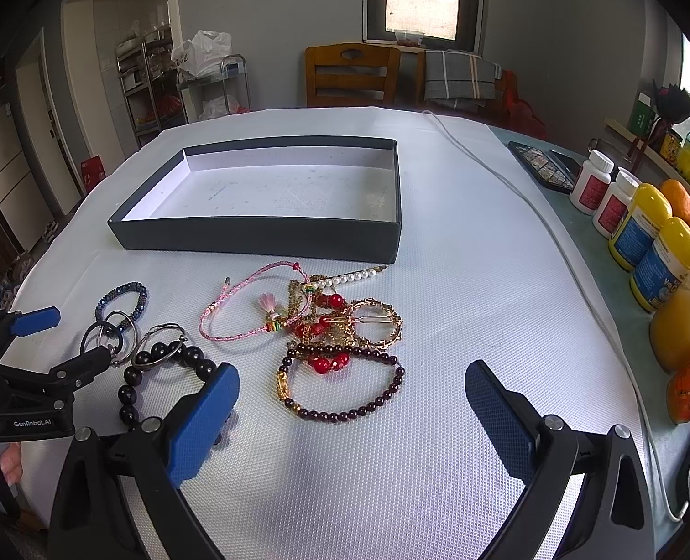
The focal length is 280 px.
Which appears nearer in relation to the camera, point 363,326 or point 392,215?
point 363,326

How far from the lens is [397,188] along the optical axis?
222 mm

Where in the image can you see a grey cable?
(546, 225)

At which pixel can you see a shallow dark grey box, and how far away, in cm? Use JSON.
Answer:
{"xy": [261, 237], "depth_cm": 21.3}

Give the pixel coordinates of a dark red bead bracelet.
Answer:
[352, 410]

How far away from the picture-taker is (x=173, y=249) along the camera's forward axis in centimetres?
23.6

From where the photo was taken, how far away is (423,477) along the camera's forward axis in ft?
0.390

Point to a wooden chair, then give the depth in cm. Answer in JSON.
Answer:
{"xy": [352, 75], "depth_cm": 96.6}

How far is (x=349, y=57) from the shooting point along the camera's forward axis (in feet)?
3.056

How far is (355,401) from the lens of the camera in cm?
15.0

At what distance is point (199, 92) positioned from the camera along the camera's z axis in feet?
3.486

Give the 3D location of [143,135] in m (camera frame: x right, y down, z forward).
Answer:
(-1.828, -1.327, 1.798)

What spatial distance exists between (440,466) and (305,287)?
14.9 centimetres

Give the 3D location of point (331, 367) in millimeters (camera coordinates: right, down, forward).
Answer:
(-8, 50, 156)

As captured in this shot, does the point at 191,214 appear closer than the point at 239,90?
Yes

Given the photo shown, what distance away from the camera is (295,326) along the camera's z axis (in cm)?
18.0

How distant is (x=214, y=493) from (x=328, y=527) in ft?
0.215

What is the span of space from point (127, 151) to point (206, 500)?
2776 mm

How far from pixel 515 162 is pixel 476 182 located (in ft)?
0.479

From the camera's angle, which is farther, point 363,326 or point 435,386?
point 363,326

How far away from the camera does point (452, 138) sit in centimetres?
41.6
